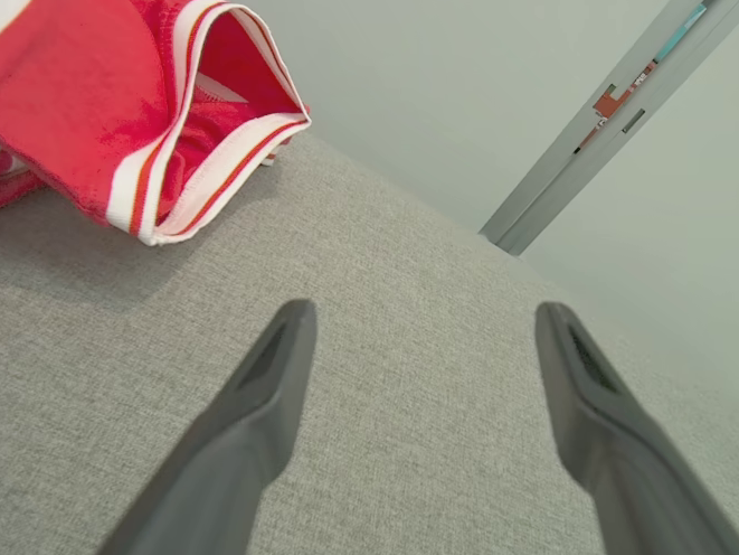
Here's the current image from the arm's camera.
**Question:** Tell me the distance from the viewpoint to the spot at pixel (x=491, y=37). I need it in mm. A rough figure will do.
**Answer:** 641 millimeters

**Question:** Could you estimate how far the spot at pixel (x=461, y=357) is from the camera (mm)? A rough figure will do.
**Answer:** 309 millimeters

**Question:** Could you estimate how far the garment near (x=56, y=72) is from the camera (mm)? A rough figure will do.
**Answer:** 194 millimeters

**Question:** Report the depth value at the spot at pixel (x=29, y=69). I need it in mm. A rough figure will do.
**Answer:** 183 millimeters

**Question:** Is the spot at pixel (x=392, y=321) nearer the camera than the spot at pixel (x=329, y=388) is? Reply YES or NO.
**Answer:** NO

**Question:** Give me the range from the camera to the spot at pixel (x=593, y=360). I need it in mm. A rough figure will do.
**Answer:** 86 millimeters

